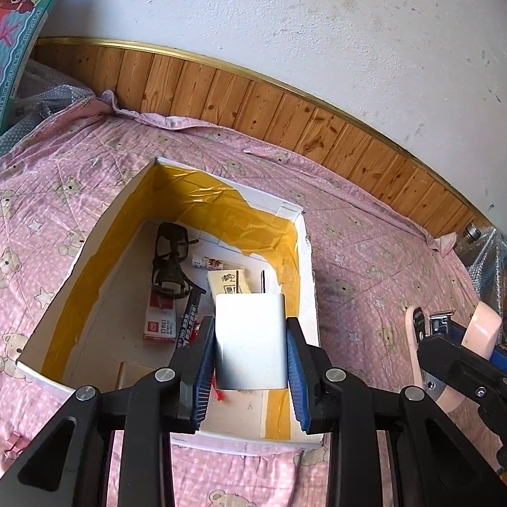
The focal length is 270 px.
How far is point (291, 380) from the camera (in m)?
0.094
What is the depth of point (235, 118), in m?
0.650
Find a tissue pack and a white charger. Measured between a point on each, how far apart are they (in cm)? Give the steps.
Tissue pack: at (228, 282), depth ≈ 35.5 cm
White charger: at (250, 339), depth ≈ 10.7 cm
Offset across the image ≈ 2.8 cm
Depth offset = 35.5 − 10.7 = 24.8 cm
Straight-line distance = √(offset across the image² + depth offset²) = √(2.8² + 24.8²) = 25.0 cm
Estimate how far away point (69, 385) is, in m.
0.200
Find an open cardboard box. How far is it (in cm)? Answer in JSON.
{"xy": [306, 265], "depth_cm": 29.5}
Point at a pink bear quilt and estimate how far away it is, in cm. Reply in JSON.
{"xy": [33, 222], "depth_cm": 31.5}
